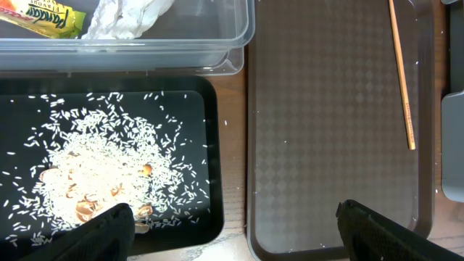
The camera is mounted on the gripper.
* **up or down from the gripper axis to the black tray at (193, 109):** Down
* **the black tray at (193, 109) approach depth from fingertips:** 21 centimeters
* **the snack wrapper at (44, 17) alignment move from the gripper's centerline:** Left: 20 centimeters / up: 7 centimeters
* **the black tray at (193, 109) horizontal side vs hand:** Left
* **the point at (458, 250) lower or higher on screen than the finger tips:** Lower
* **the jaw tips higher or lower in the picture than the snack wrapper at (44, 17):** Lower
